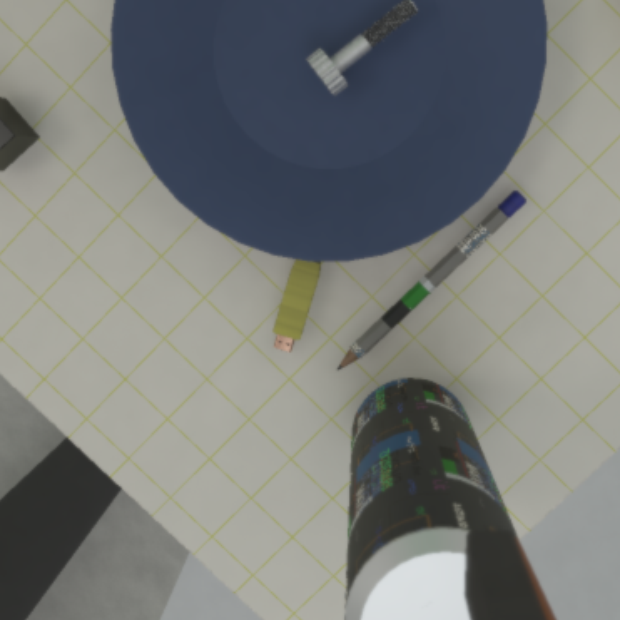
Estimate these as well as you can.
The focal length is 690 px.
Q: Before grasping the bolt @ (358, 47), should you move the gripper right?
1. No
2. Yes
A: 2
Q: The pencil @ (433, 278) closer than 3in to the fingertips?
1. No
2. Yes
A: 1
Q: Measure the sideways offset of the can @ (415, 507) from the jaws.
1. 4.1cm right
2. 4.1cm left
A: 1
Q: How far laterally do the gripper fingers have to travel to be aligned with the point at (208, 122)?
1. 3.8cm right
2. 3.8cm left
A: 2
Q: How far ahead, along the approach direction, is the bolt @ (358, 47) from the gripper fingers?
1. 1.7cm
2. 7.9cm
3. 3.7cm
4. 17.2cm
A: 4
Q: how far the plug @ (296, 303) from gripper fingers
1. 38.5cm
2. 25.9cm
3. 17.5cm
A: 3
